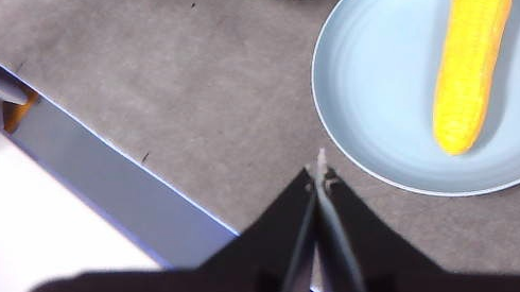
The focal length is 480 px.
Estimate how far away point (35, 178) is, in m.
0.441
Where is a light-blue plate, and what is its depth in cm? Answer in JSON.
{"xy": [381, 38], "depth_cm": 38.6}
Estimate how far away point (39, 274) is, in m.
0.393
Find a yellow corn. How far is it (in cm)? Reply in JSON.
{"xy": [481, 2], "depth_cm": 33.0}
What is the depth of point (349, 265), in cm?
8.3
